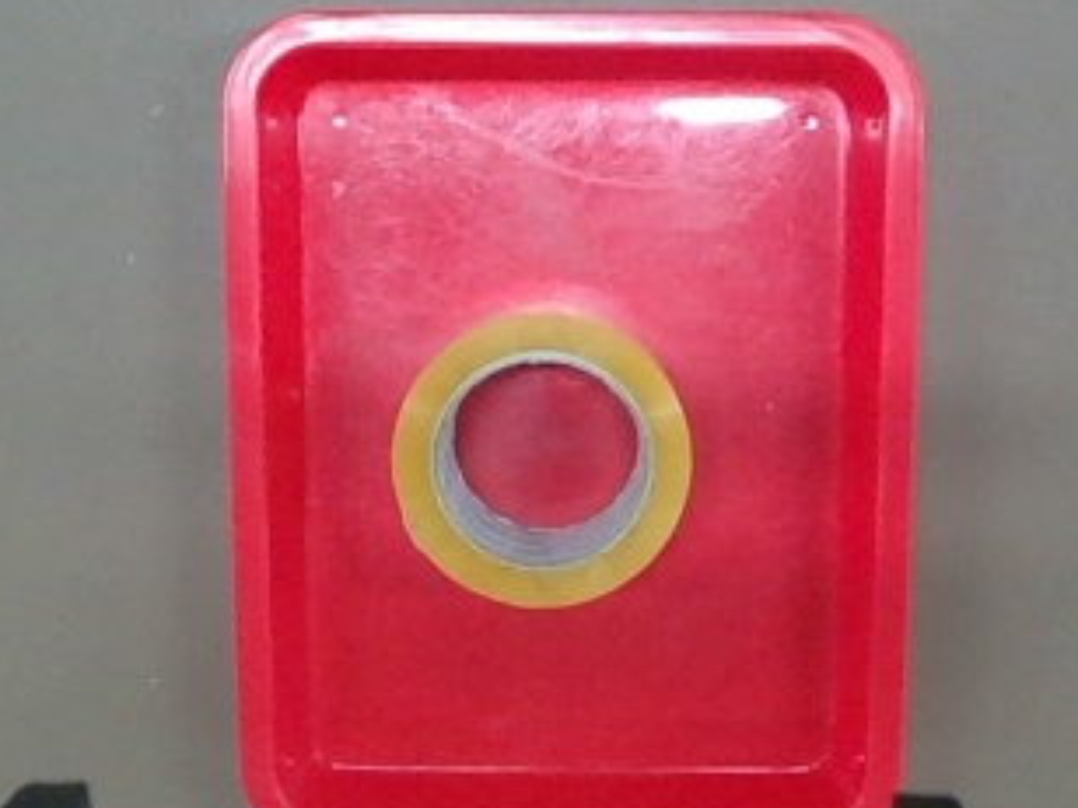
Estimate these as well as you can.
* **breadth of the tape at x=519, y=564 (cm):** 11.0
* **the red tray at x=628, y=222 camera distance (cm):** 54.3
